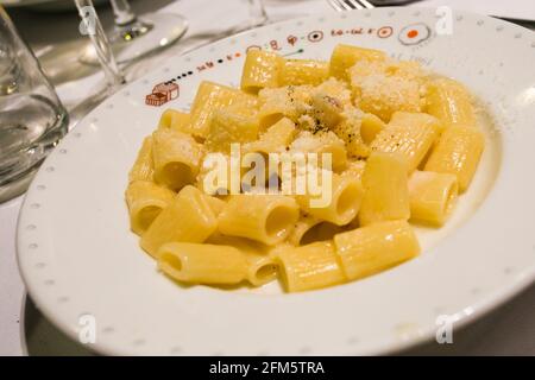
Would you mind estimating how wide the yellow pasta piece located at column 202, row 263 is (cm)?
1.7

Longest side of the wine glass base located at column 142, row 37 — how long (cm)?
8.2

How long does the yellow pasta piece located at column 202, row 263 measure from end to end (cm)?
3.8

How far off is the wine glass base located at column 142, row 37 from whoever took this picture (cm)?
65.2

